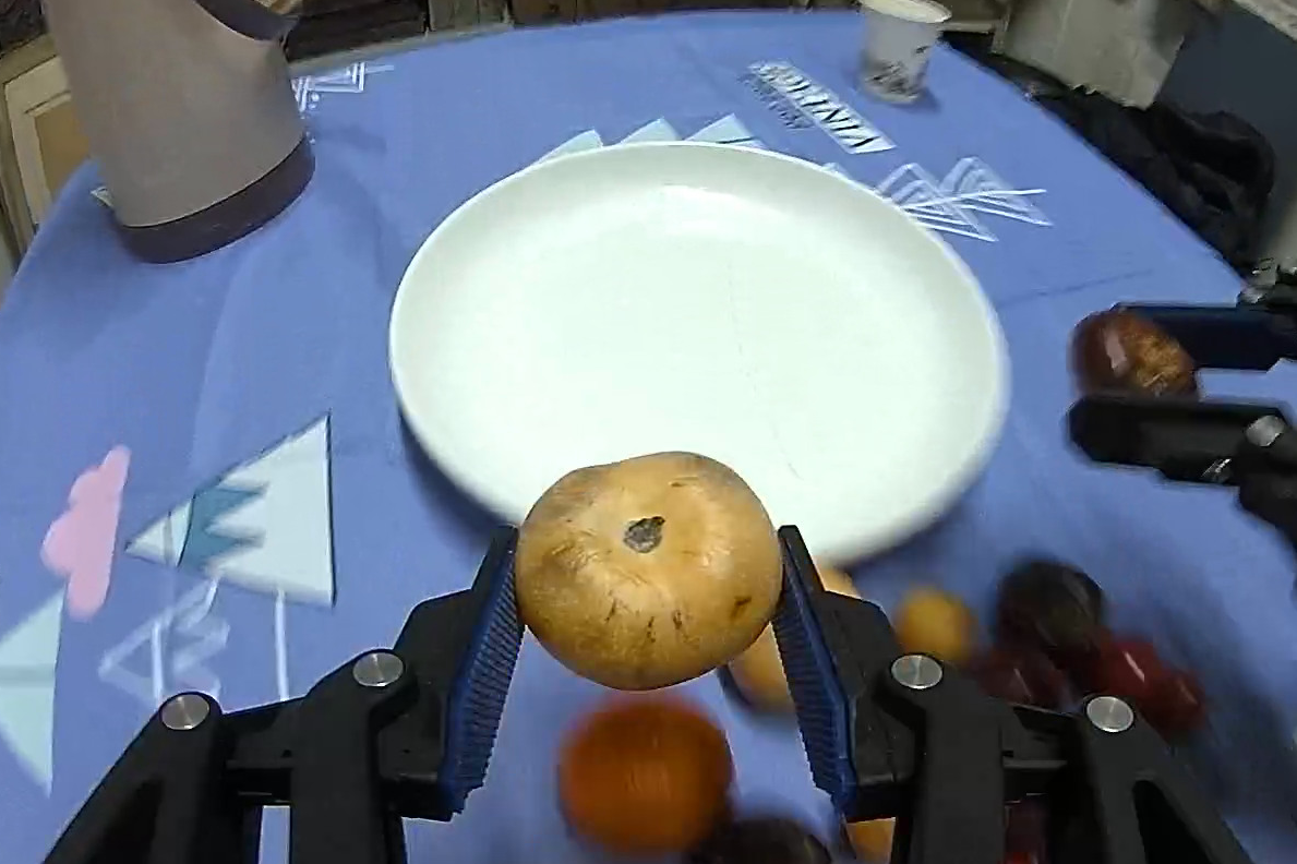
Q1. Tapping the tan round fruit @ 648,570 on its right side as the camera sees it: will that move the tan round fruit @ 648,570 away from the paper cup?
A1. yes

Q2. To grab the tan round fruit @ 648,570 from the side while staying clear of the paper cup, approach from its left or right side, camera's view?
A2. left

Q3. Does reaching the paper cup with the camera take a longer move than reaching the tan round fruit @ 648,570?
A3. yes

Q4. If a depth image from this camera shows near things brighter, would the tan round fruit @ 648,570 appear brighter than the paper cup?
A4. yes

